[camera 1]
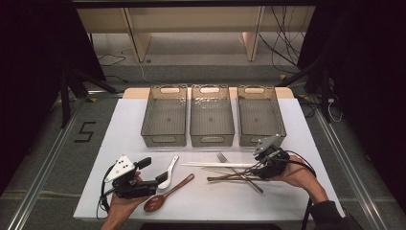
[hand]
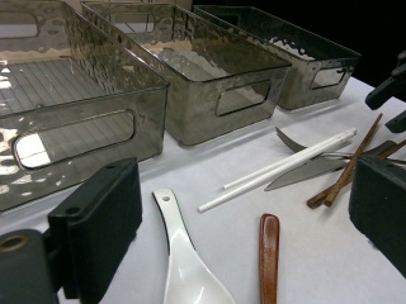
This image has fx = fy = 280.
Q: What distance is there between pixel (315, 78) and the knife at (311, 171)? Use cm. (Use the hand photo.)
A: 15.5 cm
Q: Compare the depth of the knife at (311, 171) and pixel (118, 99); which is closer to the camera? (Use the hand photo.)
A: Pixel (118, 99)
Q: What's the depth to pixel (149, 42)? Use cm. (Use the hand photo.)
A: 47.9 cm
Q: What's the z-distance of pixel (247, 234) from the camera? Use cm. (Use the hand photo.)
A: 21.9 cm
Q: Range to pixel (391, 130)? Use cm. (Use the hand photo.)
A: 29.7 cm
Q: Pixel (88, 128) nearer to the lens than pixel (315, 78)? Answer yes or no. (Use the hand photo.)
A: Yes
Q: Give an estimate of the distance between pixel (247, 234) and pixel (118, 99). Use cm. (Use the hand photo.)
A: 14.3 cm
